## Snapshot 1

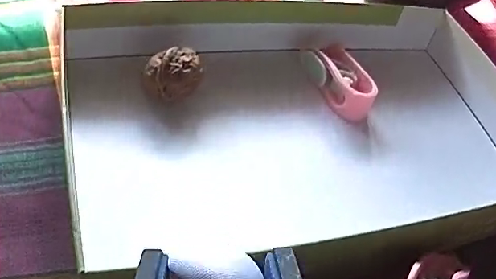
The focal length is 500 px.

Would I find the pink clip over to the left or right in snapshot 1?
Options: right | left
right
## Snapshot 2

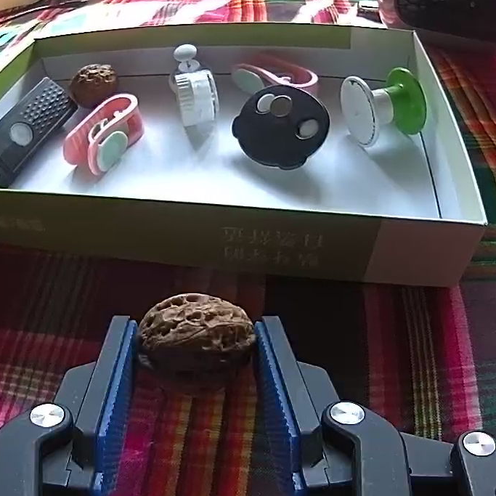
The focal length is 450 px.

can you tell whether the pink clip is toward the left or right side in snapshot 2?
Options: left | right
left
